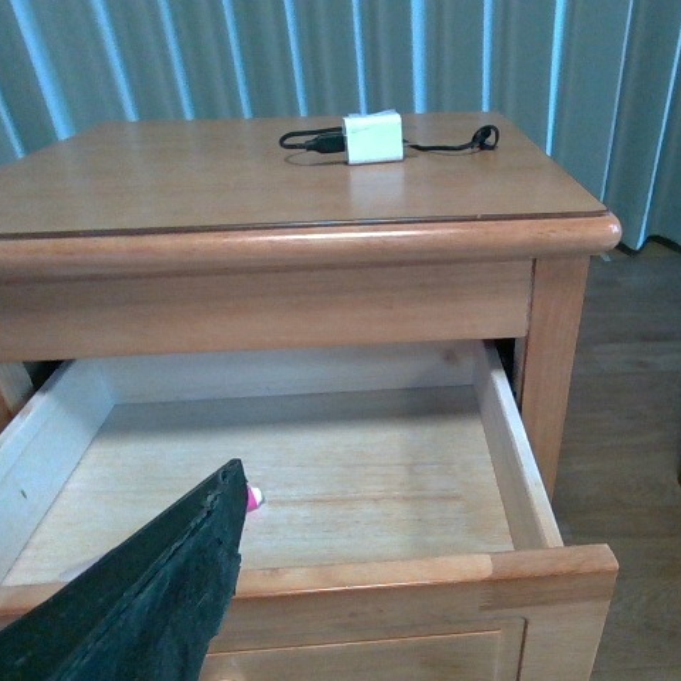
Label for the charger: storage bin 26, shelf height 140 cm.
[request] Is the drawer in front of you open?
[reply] Yes, the drawer is pulled open.
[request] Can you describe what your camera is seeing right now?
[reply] I see a wooden piece of furniture with its drawer pulled open, a small white block with a black cable on top, a dark object in the lower left, and a curtain behind.
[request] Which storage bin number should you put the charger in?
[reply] The charger should go in storage bin 26.
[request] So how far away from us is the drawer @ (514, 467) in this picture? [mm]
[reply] 368 millimetres
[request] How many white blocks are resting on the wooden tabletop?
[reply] There is one white block on the tabletop.
